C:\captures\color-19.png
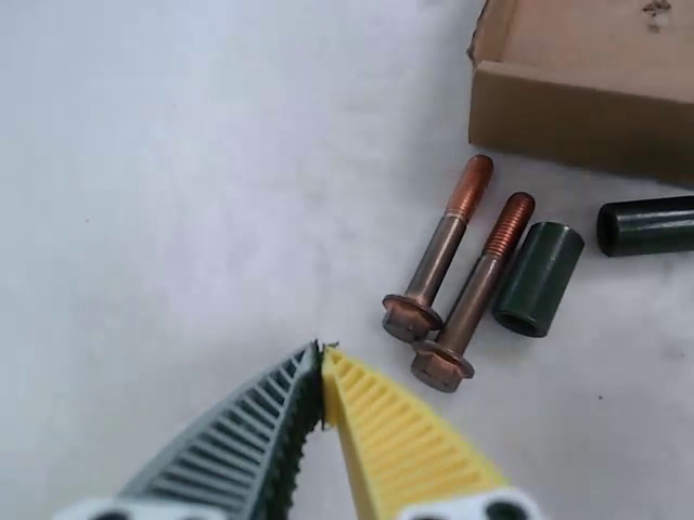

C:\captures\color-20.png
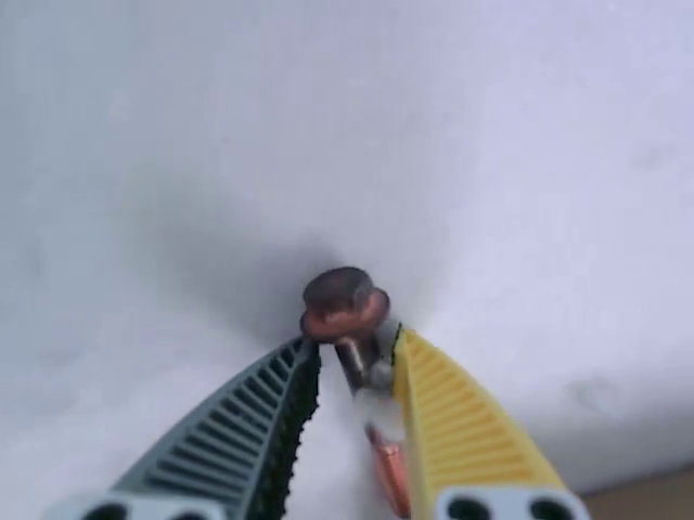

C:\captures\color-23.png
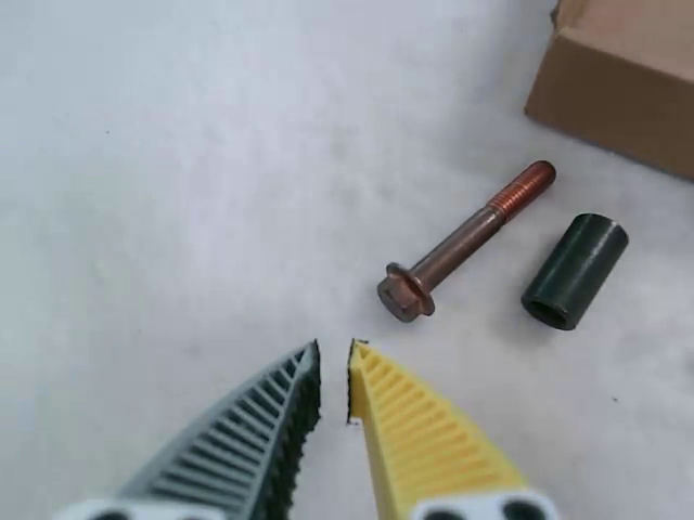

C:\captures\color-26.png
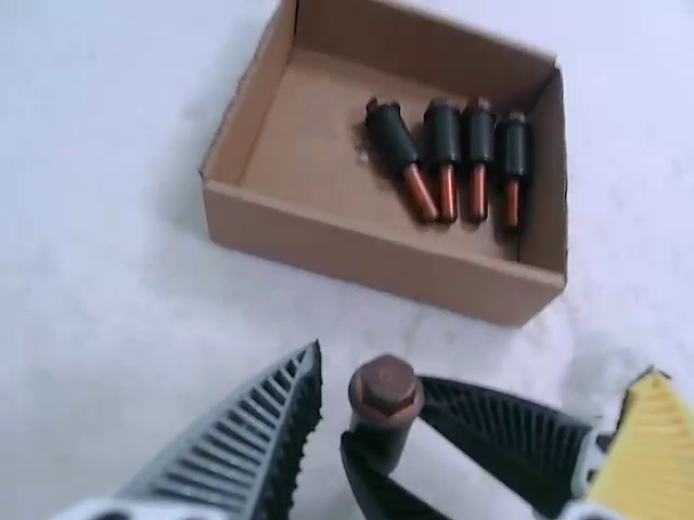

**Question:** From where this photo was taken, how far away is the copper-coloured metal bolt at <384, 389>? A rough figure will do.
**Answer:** 127 mm.

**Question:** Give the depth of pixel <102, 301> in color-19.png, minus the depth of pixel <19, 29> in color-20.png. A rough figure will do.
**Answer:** 82 mm.

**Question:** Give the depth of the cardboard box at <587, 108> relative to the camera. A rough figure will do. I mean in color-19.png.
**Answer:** 147 mm.

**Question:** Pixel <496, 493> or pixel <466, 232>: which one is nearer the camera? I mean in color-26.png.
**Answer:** Pixel <496, 493>.

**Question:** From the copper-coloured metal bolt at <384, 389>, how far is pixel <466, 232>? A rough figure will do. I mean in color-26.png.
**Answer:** 148 mm.

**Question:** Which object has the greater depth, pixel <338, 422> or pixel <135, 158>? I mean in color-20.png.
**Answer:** Pixel <338, 422>.

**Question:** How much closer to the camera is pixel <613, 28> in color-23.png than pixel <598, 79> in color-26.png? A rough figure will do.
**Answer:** 163 mm.

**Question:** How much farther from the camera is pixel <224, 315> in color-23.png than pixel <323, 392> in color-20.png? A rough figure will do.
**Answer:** 23 mm.

